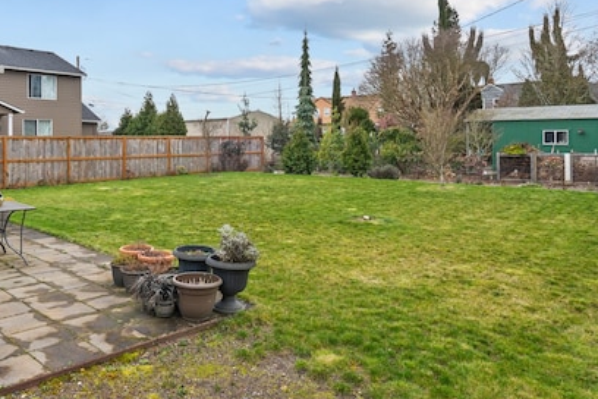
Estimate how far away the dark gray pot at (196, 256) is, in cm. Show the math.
Edges: (173, 252), (214, 252)
True span ≈ 35.0 cm
Span in pixels = 214 - 173 = 41 px
Focal length ≈ 460 px
Distance from the camera = focal length × true span / span in pixels = 460 × 35.0 / 41 = 392.7 cm
